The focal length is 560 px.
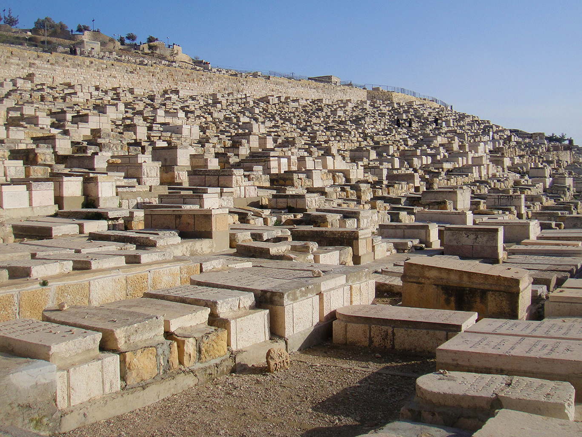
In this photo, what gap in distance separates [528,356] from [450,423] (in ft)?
2.53

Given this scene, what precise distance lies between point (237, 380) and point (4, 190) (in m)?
5.78

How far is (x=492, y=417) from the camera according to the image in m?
2.86

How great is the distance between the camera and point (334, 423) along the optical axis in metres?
3.37

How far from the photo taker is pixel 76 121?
16.7 meters

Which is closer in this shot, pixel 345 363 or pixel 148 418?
pixel 148 418

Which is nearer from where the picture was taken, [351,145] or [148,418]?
[148,418]

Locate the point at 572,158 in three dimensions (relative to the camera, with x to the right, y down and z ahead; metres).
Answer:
(20.93, -4.45, 41.48)

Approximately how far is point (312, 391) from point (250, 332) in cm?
76

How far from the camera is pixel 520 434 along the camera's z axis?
251cm

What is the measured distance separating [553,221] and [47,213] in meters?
11.3

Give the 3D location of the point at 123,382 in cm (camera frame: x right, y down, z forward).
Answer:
(-105, 103, 351)

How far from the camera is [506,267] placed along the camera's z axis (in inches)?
243

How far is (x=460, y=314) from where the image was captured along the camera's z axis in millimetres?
4899

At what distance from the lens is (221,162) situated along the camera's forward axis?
1532 centimetres

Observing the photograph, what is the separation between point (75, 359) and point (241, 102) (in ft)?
106

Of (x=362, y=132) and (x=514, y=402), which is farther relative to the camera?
(x=362, y=132)

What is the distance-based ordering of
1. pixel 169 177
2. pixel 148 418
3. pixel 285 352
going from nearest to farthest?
1. pixel 148 418
2. pixel 285 352
3. pixel 169 177

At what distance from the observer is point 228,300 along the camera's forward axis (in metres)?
4.37

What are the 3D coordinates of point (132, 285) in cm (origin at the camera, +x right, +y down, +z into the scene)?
(-144, 61, 508)

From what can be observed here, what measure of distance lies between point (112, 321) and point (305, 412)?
4.60 feet

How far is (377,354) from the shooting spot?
4.70 meters

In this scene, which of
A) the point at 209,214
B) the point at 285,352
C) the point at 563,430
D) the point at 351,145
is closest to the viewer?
the point at 563,430
